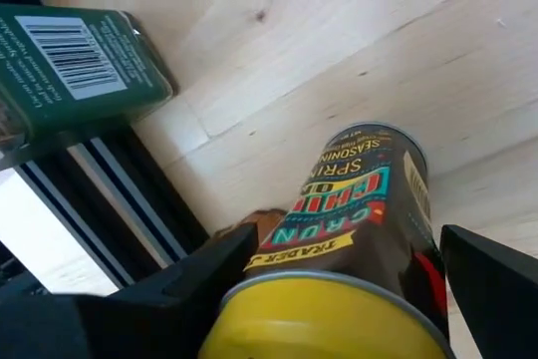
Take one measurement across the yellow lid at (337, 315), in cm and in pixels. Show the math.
Actual span ≈ 3.9 cm
Edges: (219, 315), (423, 315)
Apparent span = 423 - 219 = 204 px
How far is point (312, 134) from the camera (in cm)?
14.7
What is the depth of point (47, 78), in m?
0.102
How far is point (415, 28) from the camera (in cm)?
11.8
